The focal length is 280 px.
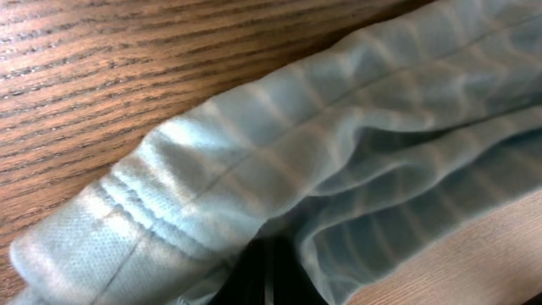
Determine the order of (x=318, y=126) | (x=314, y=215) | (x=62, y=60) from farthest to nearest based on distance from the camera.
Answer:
(x=314, y=215) → (x=318, y=126) → (x=62, y=60)

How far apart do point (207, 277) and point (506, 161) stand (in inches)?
4.83

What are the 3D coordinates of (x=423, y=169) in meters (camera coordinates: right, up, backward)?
(0.052, -0.006, -0.094)

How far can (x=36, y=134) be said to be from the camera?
2.23 inches

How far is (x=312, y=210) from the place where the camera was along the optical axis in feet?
0.300

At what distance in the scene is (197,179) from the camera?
2.64 inches

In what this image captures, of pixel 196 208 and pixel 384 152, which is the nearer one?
pixel 196 208

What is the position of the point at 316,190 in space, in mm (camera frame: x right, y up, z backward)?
(13, -11, -83)

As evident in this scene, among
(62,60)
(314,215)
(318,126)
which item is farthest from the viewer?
(314,215)

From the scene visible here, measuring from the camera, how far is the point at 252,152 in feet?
0.230

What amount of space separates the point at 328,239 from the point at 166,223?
6.3 cm

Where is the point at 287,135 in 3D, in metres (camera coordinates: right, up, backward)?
(0.004, 0.005, -0.071)

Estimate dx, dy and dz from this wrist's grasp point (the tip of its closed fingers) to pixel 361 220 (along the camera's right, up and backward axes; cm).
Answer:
(3.5, 0.8, -1.0)

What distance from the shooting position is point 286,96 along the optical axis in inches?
2.69

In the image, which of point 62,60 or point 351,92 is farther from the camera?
point 351,92

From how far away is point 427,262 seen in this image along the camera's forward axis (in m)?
0.159

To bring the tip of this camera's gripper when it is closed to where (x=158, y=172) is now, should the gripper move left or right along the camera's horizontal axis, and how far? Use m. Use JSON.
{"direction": "left", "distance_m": 0.026}

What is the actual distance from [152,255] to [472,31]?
11.1 cm

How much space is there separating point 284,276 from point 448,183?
0.270ft

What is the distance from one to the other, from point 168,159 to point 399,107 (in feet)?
0.215

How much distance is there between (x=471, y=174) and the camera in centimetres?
11.0

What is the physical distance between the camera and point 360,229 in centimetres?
10.7

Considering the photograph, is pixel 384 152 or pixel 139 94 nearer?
pixel 139 94

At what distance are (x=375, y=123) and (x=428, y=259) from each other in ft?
0.405

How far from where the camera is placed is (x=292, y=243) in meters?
0.094

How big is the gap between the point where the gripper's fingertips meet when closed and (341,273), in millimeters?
36

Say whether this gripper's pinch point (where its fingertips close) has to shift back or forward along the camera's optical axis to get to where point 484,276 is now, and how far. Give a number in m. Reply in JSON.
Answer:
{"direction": "forward", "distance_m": 0.119}
